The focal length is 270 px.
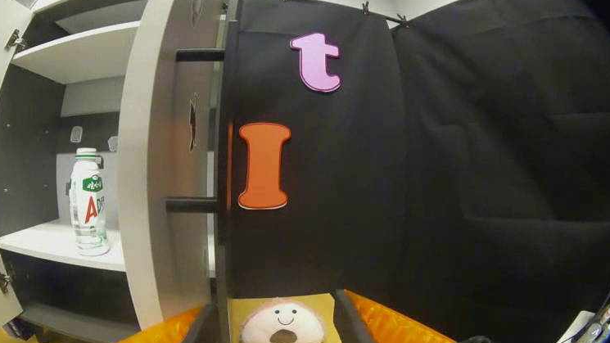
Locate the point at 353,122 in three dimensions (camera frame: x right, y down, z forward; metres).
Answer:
(0.177, -0.201, 0.918)

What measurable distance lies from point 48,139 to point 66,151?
2.88 inches

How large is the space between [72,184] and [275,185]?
599 millimetres

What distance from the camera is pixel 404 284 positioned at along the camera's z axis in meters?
0.926

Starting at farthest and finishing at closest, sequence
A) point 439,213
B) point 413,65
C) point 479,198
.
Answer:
point 413,65 → point 439,213 → point 479,198

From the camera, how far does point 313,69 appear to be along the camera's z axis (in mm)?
885

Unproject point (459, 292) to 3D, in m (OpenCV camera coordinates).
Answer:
(0.586, 0.472, 0.732)

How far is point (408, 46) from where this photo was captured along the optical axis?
0.981m

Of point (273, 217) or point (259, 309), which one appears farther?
point (273, 217)

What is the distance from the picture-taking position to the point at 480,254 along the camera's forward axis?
0.709 m

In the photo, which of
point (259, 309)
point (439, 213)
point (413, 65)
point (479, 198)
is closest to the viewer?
point (259, 309)

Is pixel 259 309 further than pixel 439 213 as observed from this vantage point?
No

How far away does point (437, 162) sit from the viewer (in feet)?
2.914

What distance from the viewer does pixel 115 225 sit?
53.5cm

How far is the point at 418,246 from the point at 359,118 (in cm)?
59.2

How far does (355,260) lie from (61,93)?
3.842ft

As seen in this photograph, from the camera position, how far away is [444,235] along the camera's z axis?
0.836m

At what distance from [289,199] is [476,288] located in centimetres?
77.3

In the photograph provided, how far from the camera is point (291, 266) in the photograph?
837mm

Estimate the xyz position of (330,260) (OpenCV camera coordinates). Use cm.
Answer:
(9.8, 35.6, 87.9)

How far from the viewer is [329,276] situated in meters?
0.876

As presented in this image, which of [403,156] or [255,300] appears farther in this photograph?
[403,156]

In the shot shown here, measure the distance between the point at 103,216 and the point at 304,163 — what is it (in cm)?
62.9
